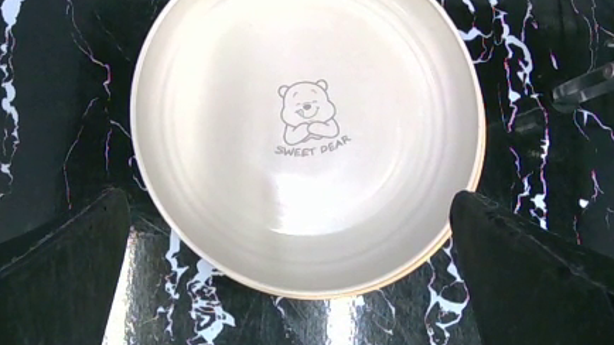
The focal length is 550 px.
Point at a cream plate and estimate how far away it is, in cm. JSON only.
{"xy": [307, 118], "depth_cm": 32.5}
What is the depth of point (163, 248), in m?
0.317
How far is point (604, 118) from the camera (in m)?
0.368
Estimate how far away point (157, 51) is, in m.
0.296
